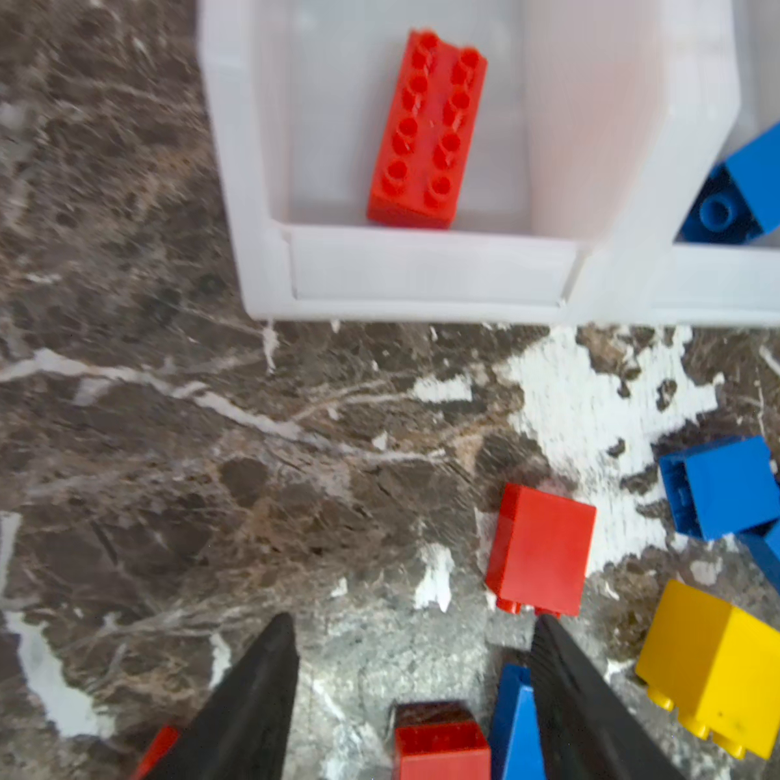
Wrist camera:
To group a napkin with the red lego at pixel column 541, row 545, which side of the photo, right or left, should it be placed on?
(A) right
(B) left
A
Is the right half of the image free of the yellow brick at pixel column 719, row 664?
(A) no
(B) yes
A
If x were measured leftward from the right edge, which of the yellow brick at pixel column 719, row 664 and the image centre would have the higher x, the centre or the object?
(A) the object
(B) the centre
B
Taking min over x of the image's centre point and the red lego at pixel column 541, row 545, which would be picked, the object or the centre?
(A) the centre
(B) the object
A
